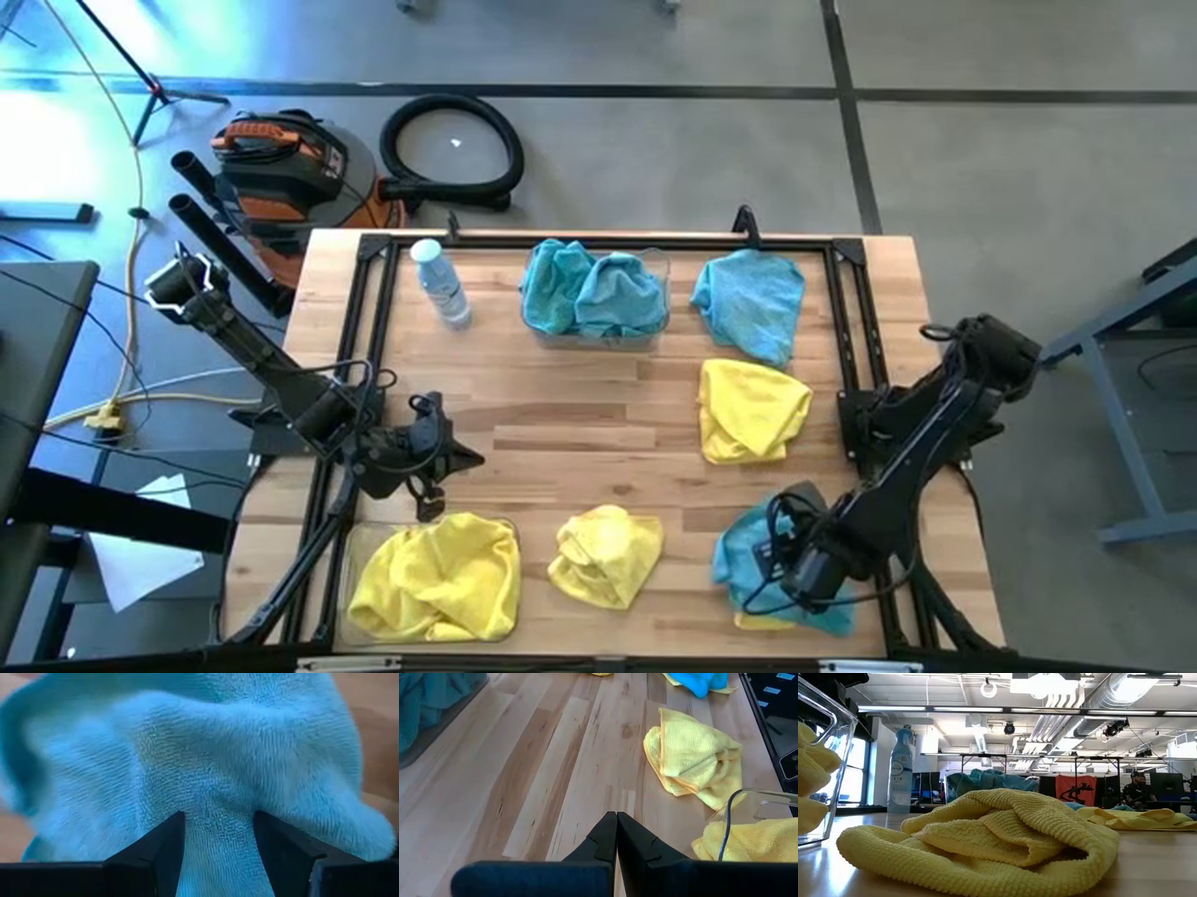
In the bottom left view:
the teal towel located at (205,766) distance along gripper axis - 0.8 centimetres
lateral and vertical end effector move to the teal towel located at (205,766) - Left: 0.9 centimetres, then up: 2.8 centimetres
